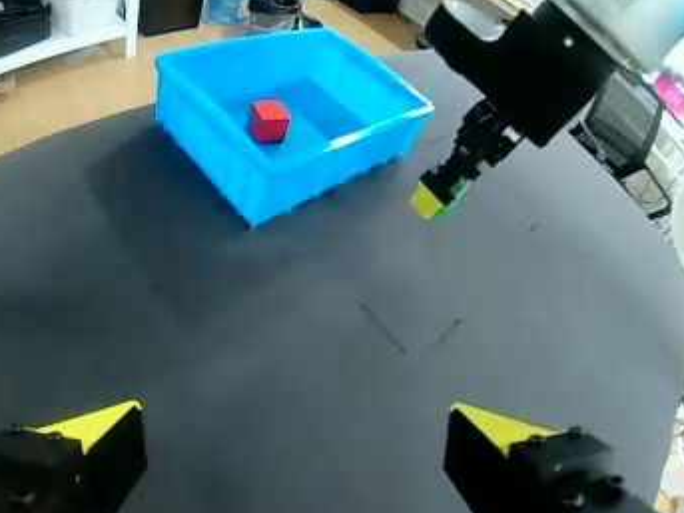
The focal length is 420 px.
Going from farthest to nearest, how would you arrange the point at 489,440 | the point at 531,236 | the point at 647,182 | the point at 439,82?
1. the point at 647,182
2. the point at 439,82
3. the point at 531,236
4. the point at 489,440

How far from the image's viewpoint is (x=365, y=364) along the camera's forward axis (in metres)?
0.29

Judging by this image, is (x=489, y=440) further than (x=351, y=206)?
No

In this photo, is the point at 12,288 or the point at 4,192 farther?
the point at 4,192

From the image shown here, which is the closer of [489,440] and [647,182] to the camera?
[489,440]

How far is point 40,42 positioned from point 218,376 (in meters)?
1.73

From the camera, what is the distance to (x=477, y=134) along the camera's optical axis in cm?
24.1

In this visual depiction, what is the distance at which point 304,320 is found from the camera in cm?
29.6

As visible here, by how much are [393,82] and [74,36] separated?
1582 millimetres

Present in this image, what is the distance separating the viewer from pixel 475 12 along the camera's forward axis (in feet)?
0.81

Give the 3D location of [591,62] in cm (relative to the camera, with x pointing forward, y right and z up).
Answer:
(18.7, 14.3, 10.6)

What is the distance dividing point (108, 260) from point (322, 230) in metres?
0.17

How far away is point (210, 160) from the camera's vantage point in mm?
322

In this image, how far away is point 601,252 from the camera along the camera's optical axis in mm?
518

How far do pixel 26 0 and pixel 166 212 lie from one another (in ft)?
5.56

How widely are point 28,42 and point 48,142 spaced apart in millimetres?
1463

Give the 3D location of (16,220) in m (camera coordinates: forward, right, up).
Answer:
(0.252, -0.248, 0.028)

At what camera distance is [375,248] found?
1.183 feet

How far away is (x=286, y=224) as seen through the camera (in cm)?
34.1

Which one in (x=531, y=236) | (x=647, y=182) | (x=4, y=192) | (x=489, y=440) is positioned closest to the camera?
(x=489, y=440)

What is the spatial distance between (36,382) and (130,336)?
7.1 cm

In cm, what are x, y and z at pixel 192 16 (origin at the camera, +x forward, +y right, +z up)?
(176.1, -71.7, 120.8)

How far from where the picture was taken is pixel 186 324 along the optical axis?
262 mm
